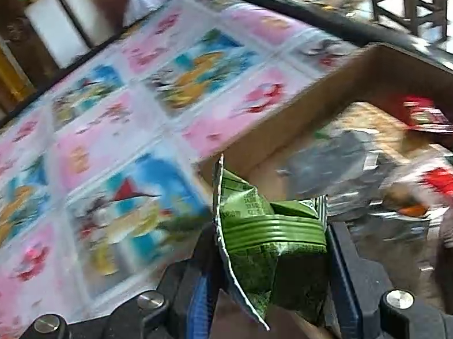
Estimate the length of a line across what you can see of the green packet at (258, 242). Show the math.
Real size ≈ 3.2 cm
Edges: (216, 243), (325, 241)
Size in the image = √((325 - 216)² + (243 - 241)²) = 109 px
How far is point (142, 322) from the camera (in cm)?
6.6
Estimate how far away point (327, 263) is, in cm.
10.1
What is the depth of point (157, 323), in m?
0.07
